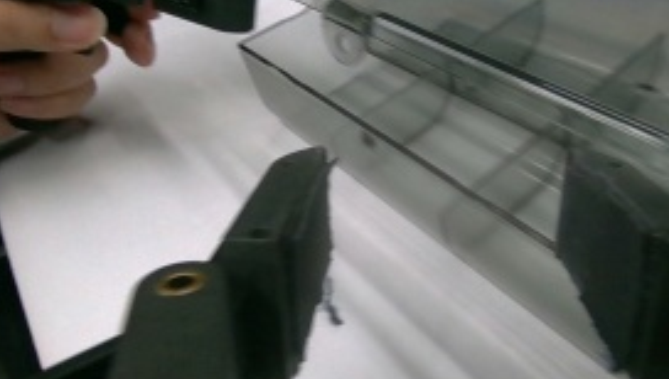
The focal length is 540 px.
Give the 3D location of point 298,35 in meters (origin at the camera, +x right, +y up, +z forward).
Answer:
(-0.015, 0.067, 0.236)

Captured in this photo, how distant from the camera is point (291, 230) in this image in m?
0.08

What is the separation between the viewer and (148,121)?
0.29 metres

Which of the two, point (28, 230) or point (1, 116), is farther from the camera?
point (1, 116)

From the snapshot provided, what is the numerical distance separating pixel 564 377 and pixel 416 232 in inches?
2.70

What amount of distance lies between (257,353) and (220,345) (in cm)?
1.8

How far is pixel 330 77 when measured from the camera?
25.7 cm

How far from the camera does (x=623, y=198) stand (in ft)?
0.25

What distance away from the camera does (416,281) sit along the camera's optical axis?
6.79 inches

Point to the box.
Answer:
(569, 52)

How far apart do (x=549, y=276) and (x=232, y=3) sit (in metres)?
0.15

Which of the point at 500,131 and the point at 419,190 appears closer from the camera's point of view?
the point at 419,190

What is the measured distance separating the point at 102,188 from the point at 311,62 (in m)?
0.11

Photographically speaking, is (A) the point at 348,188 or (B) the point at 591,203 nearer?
(B) the point at 591,203

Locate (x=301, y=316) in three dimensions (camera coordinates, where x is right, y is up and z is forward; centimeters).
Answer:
(-0.5, -1.9, 8.3)

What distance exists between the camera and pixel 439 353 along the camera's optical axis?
0.15 metres

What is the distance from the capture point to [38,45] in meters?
0.21

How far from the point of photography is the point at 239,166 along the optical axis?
24.2cm
